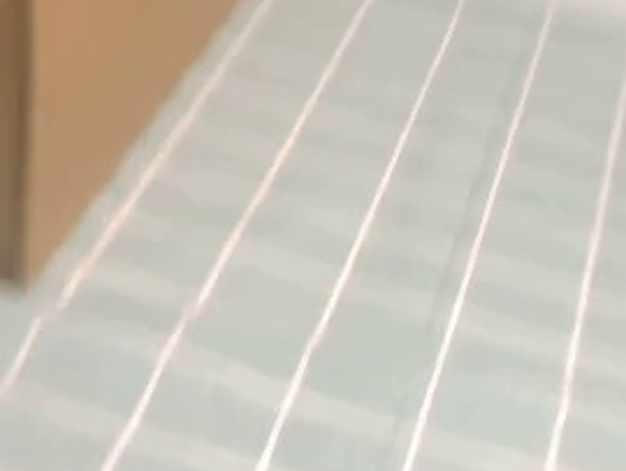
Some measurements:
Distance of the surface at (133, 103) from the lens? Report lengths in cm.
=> Around 60.8 centimetres.
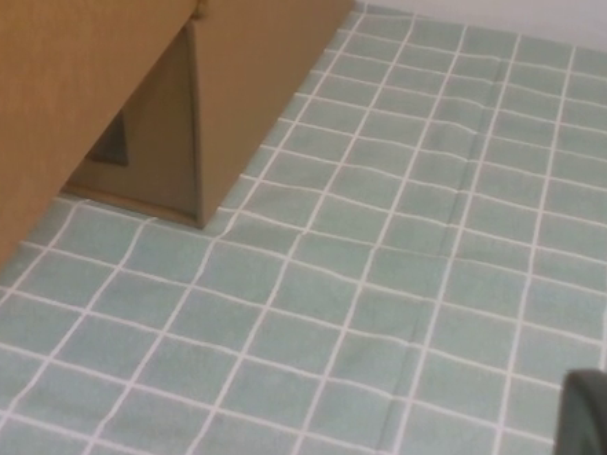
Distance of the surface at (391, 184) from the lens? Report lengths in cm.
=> Around 60.5 centimetres.
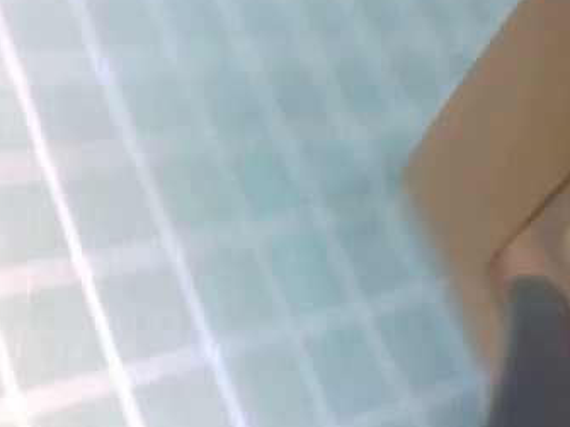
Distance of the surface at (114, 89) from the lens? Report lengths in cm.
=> Around 44.6 centimetres.
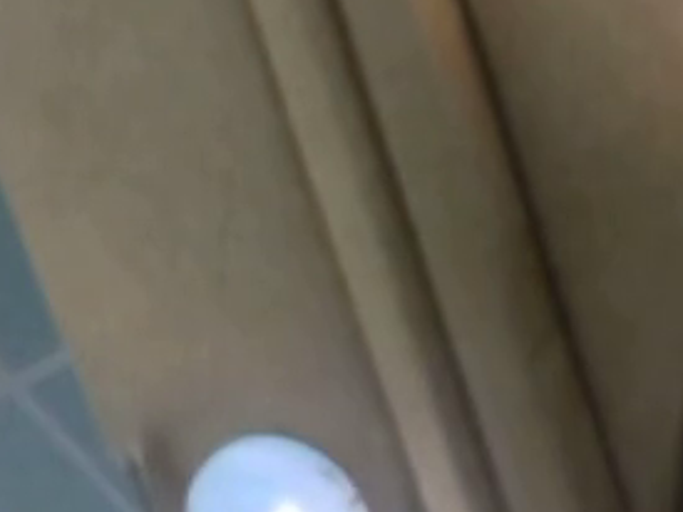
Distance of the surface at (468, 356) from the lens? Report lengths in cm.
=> Around 11.1 centimetres.
